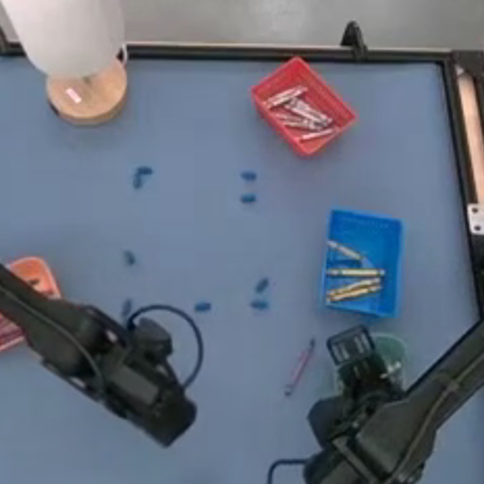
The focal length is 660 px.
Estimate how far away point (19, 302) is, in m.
0.678
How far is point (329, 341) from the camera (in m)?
0.830
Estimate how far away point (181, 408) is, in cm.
79.9
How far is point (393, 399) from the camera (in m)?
0.653
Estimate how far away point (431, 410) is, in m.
0.640
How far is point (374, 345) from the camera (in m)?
0.821
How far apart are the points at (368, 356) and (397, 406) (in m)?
0.172
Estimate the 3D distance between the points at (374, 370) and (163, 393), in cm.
28.6
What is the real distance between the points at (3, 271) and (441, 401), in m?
0.451
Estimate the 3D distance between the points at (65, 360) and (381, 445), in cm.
32.5
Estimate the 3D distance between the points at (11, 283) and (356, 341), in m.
0.425
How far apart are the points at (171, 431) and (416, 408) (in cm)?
29.4
